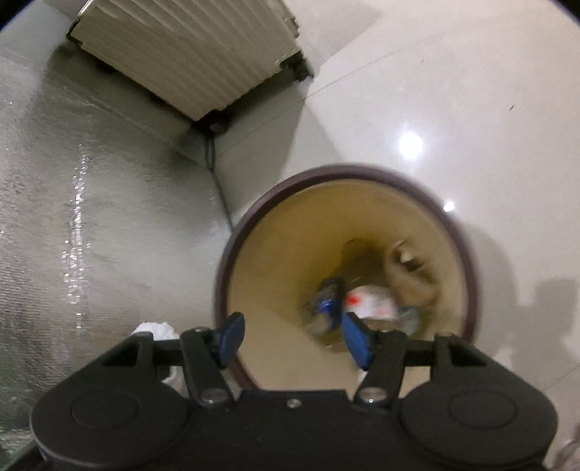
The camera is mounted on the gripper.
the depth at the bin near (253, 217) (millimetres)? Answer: 271 mm
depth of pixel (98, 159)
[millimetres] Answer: 317 mm
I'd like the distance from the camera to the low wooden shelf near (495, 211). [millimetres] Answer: I can't answer that: there isn't a low wooden shelf in the photo.
